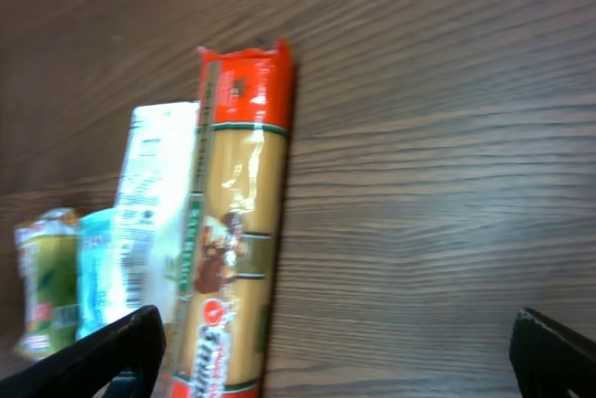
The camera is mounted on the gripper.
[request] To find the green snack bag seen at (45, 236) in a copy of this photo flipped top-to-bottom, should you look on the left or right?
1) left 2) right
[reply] 1
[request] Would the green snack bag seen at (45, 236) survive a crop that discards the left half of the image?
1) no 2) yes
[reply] 1
